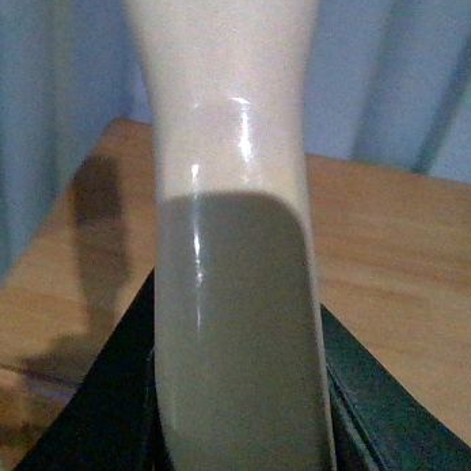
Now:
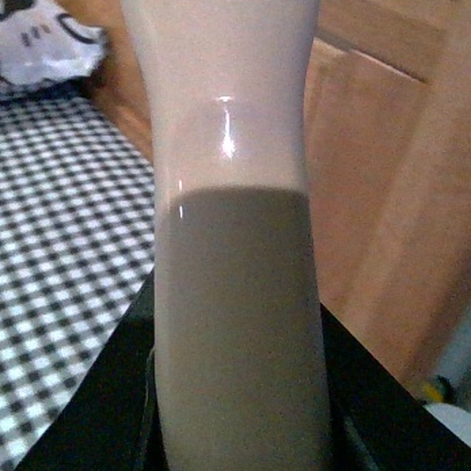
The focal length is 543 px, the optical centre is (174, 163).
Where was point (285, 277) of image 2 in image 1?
on the gripper
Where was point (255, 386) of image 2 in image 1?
moved
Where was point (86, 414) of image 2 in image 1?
on the gripper
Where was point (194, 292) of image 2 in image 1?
moved
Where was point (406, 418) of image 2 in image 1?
on the gripper
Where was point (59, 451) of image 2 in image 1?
on the gripper
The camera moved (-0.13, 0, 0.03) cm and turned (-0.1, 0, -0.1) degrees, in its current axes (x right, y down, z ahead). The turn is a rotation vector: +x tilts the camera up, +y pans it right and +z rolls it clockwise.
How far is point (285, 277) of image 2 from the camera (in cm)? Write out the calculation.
Match in image 1: it moves with the camera, so can't triangulate
Depth ≈ 7.0 cm
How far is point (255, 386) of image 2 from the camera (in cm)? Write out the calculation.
Match in image 1: it moved, so can't triangulate
Depth ≈ 6.6 cm
